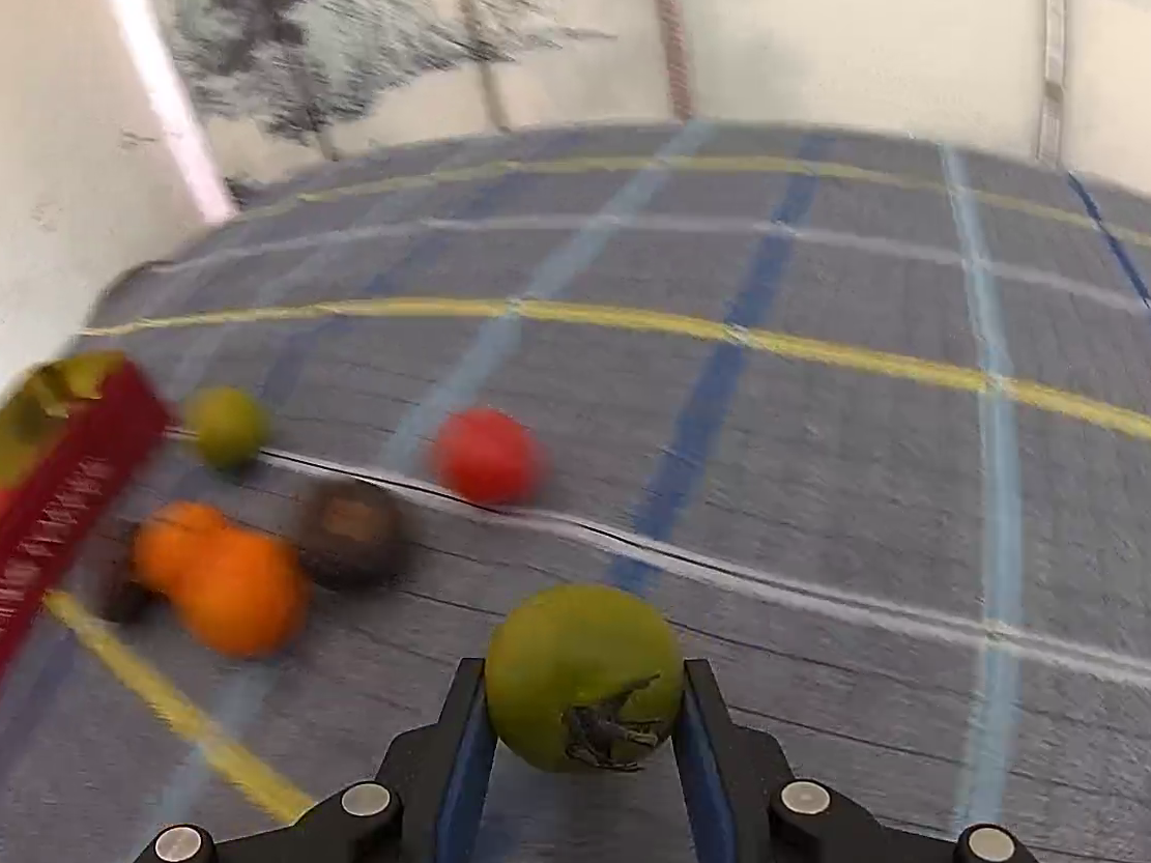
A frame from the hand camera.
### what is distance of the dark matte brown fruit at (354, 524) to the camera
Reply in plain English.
About 0.179 metres.

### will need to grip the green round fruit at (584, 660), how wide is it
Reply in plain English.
The green round fruit at (584, 660): about 0.034 metres.

